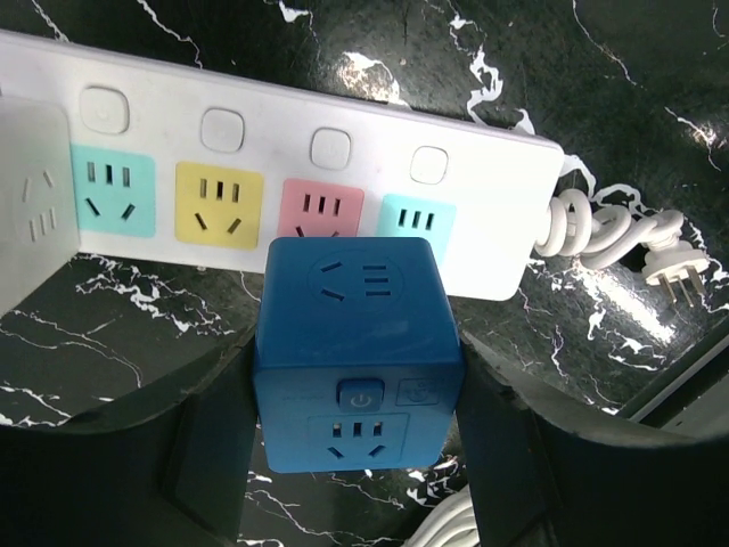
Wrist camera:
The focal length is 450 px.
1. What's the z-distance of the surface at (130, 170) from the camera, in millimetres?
Close to 170 mm.
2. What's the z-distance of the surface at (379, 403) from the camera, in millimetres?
Close to 125 mm.
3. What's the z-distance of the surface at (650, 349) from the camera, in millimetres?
Close to 291 mm.
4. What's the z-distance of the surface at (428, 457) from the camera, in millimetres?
Close to 147 mm.
